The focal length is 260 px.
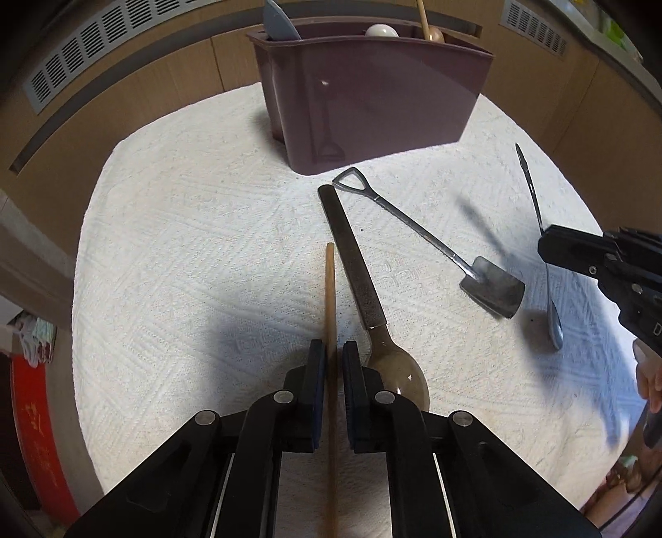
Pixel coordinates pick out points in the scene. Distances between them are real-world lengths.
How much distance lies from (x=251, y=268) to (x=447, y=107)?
0.649ft

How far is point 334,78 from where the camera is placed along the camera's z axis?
0.366 feet

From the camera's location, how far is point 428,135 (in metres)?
0.18

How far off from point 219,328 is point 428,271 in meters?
0.13

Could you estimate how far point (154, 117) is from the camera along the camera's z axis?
249 millimetres

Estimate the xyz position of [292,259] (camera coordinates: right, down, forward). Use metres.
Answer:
(-0.023, -0.012, 0.149)

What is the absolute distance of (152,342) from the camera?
12.6 centimetres

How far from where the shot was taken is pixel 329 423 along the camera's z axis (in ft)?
0.37

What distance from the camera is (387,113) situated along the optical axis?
149 mm

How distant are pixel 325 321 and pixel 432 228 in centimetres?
9.4

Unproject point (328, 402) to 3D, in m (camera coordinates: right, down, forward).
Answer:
(-0.002, 0.061, 0.116)

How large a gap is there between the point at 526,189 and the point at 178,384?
31.9 cm

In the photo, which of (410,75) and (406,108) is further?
(406,108)

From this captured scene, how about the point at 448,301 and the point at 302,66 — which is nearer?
the point at 302,66

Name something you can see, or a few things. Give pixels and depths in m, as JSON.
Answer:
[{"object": "shovel-shaped metal spoon", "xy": [491, 285], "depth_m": 0.141}, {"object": "wooden stick", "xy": [329, 289], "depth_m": 0.141}, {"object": "white cloth", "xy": [186, 248], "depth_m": 0.153}, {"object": "black-handled brown spoon", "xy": [360, 282], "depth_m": 0.141}, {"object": "maroon utensil caddy", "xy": [372, 99], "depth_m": 0.134}]

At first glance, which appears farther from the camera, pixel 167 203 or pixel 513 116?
pixel 513 116

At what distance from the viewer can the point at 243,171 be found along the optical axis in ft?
0.60

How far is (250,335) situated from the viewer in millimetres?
130
